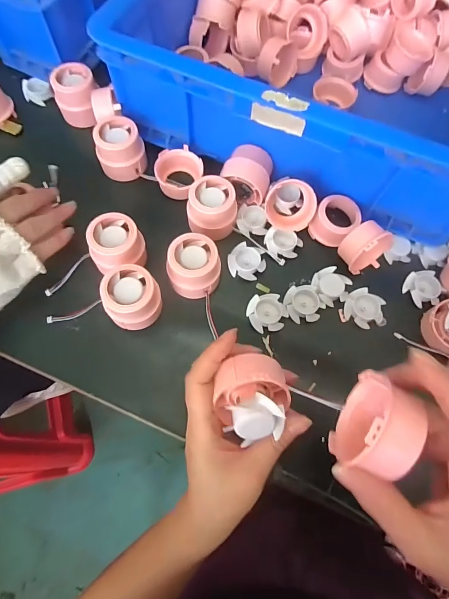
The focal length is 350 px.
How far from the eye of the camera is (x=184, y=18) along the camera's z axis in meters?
0.438

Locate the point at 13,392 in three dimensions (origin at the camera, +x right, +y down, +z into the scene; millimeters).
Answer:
(-315, 139, 522)

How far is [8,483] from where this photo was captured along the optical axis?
0.793 metres

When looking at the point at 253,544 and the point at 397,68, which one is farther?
the point at 397,68

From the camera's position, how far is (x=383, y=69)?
1.489 ft

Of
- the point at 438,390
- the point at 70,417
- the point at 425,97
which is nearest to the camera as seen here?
the point at 438,390

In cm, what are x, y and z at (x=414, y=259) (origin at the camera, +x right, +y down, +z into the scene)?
(21.1, -4.4, 38.8)

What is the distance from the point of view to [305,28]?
0.474 m

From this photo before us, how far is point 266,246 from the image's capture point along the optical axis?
1.263 ft

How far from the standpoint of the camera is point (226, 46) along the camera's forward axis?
0.465m

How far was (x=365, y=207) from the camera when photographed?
386mm

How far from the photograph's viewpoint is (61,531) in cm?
91.7

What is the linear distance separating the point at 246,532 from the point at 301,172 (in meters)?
0.399

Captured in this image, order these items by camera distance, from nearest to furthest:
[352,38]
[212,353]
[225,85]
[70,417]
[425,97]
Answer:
1. [212,353]
2. [225,85]
3. [352,38]
4. [425,97]
5. [70,417]

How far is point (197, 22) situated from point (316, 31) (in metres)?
0.156

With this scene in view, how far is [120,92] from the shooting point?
380 millimetres

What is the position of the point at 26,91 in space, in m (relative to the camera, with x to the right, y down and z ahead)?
(-0.249, -0.262, 0.442)

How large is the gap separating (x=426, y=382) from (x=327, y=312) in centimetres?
19.8

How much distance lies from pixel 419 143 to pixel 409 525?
0.934ft

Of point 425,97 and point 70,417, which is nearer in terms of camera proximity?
point 425,97

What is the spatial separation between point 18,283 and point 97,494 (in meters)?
0.860

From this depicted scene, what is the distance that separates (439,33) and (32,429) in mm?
1005
